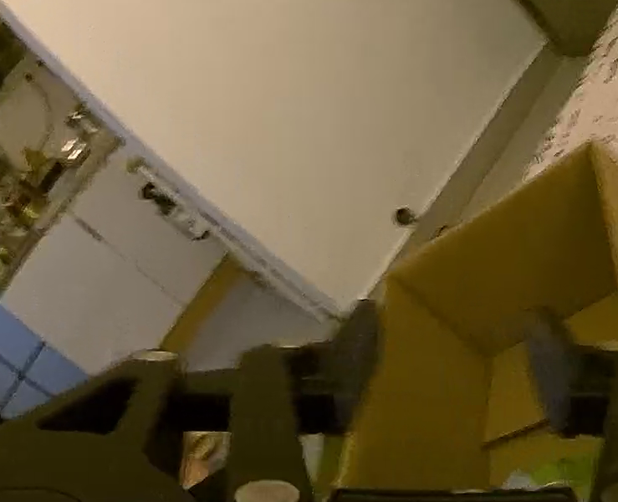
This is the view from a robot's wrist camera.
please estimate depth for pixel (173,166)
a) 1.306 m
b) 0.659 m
a)
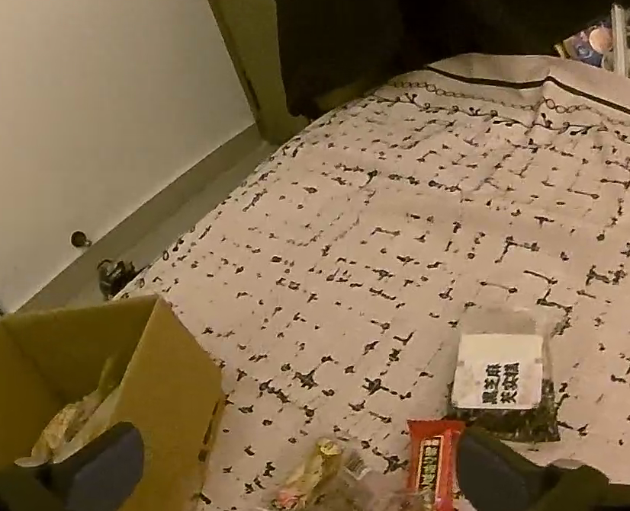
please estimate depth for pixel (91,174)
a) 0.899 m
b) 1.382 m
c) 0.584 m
b)
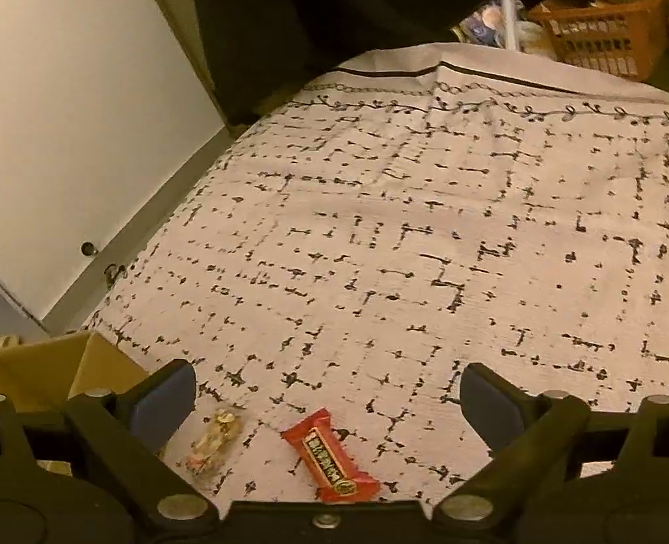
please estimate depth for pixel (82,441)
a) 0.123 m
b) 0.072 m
b)
